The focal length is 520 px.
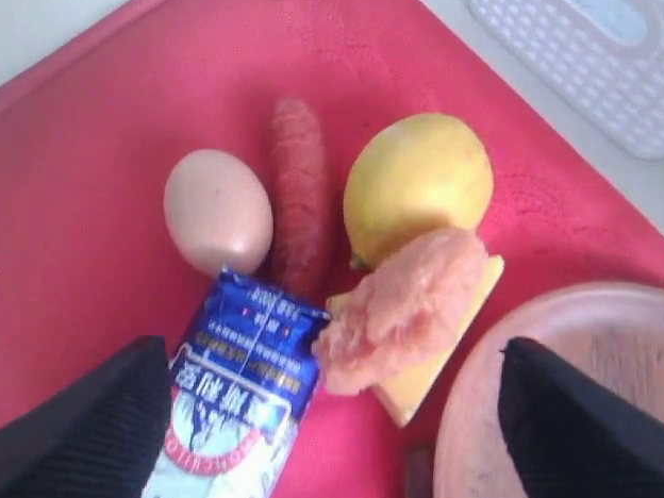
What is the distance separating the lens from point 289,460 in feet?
0.687

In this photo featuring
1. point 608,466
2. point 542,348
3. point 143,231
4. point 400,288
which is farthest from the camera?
point 143,231

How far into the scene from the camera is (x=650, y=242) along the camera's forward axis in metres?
0.229

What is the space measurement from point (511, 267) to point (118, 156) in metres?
0.191

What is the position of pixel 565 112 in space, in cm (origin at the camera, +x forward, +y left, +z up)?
(25.3, -11.3, 6.6)

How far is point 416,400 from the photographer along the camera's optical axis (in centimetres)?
18.6

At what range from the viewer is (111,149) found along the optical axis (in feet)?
0.845

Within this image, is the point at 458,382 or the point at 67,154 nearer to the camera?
the point at 458,382

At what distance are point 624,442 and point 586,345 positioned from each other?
0.144 m

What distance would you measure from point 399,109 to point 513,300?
4.11 inches

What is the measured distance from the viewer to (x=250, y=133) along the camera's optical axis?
0.256m

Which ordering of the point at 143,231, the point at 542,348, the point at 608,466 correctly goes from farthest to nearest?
the point at 143,231 → the point at 542,348 → the point at 608,466

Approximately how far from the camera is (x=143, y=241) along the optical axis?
243mm

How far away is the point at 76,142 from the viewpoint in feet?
0.852

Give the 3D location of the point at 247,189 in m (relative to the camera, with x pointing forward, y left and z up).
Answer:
(0.213, 0.034, 0.024)

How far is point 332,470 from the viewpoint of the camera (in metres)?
0.208

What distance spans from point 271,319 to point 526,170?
0.452 feet

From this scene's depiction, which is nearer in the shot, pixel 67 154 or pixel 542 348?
pixel 542 348

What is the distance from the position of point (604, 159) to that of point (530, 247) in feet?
0.197

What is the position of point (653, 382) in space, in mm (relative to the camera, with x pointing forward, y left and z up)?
(204, -123, -51)

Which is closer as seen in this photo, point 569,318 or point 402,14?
point 569,318

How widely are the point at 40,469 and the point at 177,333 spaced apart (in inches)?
6.34

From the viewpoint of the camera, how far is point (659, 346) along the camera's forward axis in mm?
207
